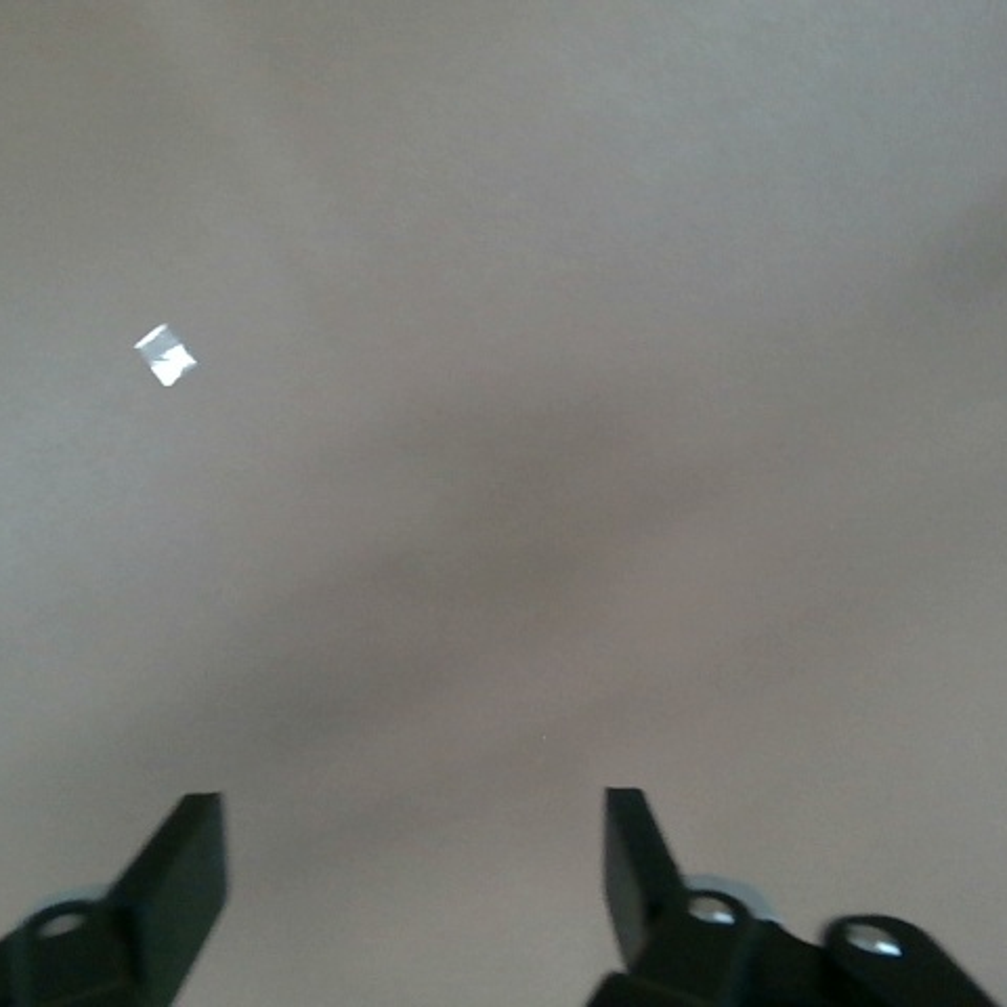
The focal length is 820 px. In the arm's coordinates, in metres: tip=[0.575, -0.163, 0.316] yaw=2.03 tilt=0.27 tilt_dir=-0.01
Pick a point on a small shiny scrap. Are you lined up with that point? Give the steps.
Small shiny scrap: pixel (164, 357)
Where the gripper would land: (517, 442)
Gap right in the image ≈ -0.204 m
Gap up in the image ≈ 0.050 m
Image right, in the arm's axes = (cos(yaw), sin(yaw)) = (cos(2.03), sin(2.03)) = (-0.443, 0.896)
Image up, in the arm's axes = (-sin(yaw), cos(yaw)) = (-0.896, -0.443)
Move = gap right × image right + gap up × image up = -0.204 × (-0.443, 0.896) + 0.050 × (-0.896, -0.443) = (0.046, -0.205) m
Goal = tip + move = (0.575, -0.163) + (0.046, -0.205) = (0.621, -0.368) m
Length of the move = √(0.046² + (-0.205)²) = 0.210 m
Lined up (within 0.02 m)? 0.210 ≥ 0.02, so no
